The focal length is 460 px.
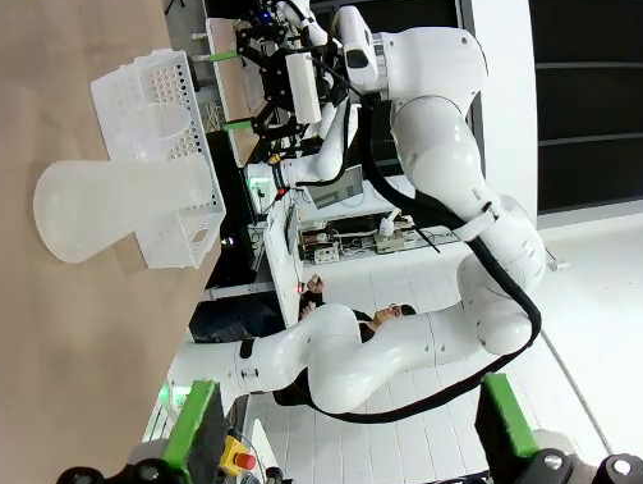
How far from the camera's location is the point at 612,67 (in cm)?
426.0

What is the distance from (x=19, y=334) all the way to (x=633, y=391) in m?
3.59

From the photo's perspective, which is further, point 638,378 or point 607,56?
point 607,56

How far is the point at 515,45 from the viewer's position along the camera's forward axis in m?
4.11

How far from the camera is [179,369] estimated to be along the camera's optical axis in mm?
880

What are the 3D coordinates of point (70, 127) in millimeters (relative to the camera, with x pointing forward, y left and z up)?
(458, 282, 130)

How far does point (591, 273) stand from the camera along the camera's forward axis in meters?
4.09

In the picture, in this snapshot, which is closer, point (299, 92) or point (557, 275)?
point (299, 92)

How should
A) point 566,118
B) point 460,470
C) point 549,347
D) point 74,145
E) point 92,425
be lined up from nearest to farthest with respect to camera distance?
point 92,425 < point 74,145 < point 460,470 < point 549,347 < point 566,118

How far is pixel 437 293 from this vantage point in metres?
4.29

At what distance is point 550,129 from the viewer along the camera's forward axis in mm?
4616

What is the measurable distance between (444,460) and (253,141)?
220.6 cm

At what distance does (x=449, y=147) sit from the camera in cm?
51.1

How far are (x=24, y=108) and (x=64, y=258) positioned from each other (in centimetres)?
15.3

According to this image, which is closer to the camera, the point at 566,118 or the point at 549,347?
the point at 549,347

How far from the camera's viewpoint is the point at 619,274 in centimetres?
394.7

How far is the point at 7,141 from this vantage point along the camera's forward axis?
345 mm

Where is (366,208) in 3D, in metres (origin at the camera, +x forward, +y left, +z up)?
(3.842, -0.371, 0.283)

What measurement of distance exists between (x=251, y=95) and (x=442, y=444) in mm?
2402

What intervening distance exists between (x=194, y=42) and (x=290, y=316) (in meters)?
2.81

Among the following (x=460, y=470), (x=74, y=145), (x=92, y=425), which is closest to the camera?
(x=92, y=425)

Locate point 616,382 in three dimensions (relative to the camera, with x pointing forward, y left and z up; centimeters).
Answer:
(282.2, -217.4, -102.6)

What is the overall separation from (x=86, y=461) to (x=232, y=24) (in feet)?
6.43
